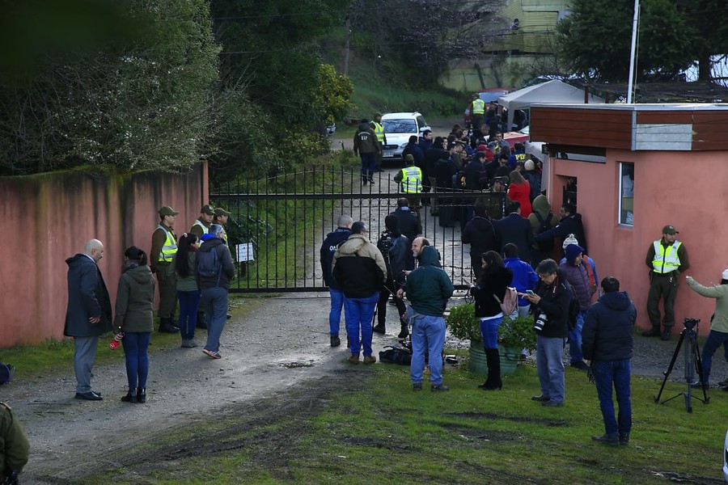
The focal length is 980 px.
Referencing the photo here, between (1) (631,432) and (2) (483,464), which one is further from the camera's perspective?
(1) (631,432)

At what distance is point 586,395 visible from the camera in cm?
1139

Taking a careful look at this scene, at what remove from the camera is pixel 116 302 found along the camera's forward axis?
32.9ft

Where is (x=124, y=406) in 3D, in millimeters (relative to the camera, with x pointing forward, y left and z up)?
(10086, 2464, -1688)

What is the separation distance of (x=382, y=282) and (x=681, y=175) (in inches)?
216

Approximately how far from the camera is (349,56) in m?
54.0

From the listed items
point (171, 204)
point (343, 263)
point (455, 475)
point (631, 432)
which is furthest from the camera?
point (171, 204)

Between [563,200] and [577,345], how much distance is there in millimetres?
5311

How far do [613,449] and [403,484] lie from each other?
249cm

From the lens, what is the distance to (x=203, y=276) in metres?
12.2

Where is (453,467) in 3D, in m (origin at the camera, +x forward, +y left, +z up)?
(8.23, -0.75, -1.89)

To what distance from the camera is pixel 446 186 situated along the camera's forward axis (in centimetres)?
2372

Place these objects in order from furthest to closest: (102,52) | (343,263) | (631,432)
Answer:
1. (343,263)
2. (631,432)
3. (102,52)

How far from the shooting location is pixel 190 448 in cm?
849

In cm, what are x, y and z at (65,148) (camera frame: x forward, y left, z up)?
(1319, 402, 127)

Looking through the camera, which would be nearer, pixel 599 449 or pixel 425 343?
pixel 599 449

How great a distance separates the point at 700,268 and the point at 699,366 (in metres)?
3.74

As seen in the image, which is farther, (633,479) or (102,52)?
(633,479)

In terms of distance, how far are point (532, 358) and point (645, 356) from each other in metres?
1.68

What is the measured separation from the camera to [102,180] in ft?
43.8

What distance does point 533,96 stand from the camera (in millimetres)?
31938

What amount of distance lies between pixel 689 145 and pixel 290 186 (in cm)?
1270

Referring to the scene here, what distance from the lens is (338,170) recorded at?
30.4m
